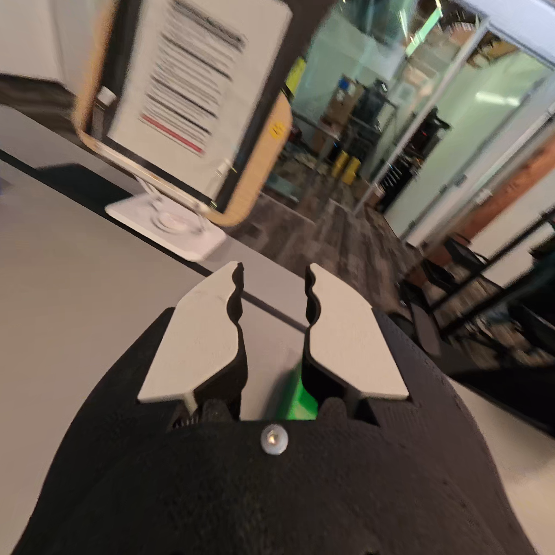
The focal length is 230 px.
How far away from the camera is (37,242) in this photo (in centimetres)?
38.3

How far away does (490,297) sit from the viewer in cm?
193.4

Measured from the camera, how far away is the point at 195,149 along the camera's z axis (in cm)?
39.6

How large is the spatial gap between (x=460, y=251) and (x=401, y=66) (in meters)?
4.585

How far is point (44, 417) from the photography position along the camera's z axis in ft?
0.818

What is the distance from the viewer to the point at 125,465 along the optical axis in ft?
0.152

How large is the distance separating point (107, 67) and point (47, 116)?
2.619 metres

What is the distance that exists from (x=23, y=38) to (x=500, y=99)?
534.0cm

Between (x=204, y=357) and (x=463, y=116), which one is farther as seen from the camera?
(x=463, y=116)

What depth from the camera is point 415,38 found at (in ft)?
12.933

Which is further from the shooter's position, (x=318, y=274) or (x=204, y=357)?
(x=318, y=274)

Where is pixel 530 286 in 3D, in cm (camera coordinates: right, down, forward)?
(212.8, 7.2, 195.8)

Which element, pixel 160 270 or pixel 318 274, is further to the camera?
pixel 160 270

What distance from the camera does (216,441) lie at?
0.163 feet

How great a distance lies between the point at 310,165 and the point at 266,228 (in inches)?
131.23

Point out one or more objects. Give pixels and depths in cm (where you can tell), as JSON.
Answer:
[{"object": "green bin", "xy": [300, 399]}, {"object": "table", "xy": [90, 270], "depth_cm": 38.9}, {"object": "white stand", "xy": [168, 222], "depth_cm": 54.2}]

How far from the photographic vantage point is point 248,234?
2.052m

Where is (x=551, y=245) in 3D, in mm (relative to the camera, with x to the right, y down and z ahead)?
(2109, -244, 1793)
